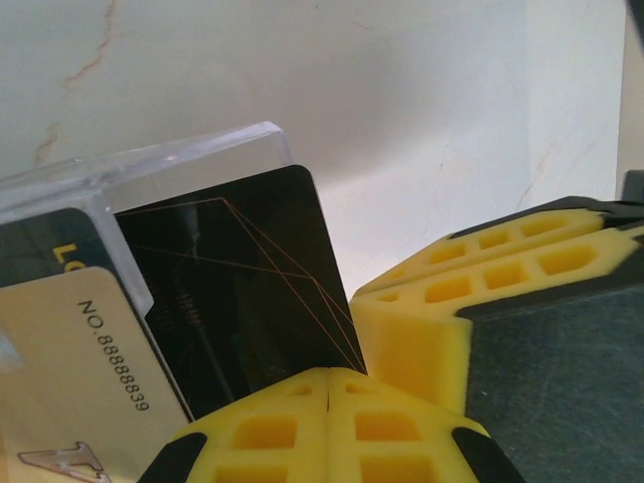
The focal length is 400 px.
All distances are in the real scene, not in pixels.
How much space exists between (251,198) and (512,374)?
0.058 meters

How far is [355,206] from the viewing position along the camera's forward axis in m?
0.182

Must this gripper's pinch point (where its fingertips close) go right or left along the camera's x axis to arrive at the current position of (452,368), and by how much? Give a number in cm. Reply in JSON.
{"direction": "right", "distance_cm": 2.3}

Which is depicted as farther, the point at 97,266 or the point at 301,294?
the point at 301,294

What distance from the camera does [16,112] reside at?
99mm

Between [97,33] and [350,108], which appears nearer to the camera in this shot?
[97,33]

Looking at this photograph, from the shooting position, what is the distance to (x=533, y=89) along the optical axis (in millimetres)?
283

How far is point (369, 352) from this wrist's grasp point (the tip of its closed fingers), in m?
0.013

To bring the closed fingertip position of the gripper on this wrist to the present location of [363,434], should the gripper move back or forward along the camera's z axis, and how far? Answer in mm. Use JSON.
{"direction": "back", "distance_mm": 23}

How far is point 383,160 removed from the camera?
19.0 cm

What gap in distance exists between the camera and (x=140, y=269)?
0.071 metres

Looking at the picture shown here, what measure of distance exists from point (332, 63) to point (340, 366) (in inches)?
4.93

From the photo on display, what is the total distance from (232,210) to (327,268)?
0.023m

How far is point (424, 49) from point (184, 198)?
6.77 inches

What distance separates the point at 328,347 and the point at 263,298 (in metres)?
0.019

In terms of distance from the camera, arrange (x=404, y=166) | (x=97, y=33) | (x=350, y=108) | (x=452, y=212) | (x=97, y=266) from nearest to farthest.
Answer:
(x=97, y=266)
(x=97, y=33)
(x=350, y=108)
(x=404, y=166)
(x=452, y=212)

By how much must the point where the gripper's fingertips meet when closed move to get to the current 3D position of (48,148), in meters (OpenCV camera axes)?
(-0.075, -0.060, 0.011)

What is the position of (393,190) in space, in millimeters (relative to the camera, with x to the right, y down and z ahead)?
(36, -25, 198)

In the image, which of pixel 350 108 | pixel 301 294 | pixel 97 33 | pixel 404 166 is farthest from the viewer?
pixel 404 166

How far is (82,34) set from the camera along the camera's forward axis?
0.106 meters

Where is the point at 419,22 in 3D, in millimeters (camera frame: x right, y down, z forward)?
(47, -107, 193)

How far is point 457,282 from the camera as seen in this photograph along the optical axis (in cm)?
8.9

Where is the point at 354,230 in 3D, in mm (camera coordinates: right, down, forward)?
(15, -5, 183)

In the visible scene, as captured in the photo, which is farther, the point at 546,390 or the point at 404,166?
the point at 404,166

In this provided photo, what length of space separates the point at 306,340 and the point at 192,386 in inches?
0.97

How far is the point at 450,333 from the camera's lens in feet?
0.239

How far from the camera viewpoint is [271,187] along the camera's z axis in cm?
7.5
